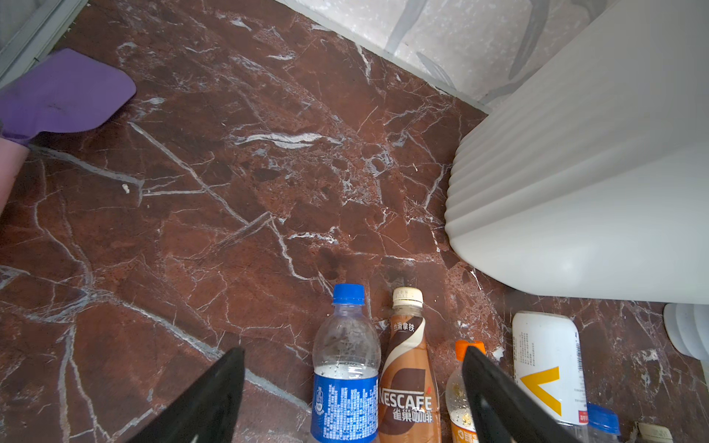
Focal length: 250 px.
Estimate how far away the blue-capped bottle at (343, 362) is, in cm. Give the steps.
True size: about 5.7 cm
Opposite edges: (313, 362), (379, 364)
Size in the image = sqrt((379 - 313)^2 + (364 - 362)^2) = 66 px
Depth = focal length * true size / size in the image = 250 * 5.7 / 66 = 21.6 cm
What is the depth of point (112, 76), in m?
0.237
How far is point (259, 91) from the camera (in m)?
0.296
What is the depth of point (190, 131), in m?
0.257
